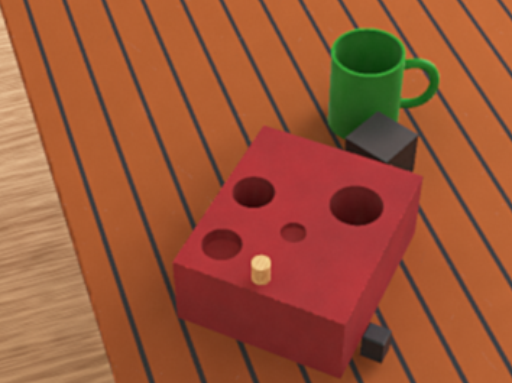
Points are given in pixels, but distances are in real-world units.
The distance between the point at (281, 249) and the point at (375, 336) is 4 inches.
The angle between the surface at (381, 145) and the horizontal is 0 deg.
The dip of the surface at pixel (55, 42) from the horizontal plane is 0 deg.
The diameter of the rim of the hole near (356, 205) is 2 inches.
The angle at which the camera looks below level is 47 deg.
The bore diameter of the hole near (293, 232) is 1 inch.
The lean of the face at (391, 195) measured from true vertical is 89 deg.
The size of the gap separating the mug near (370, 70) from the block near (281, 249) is 3 inches.
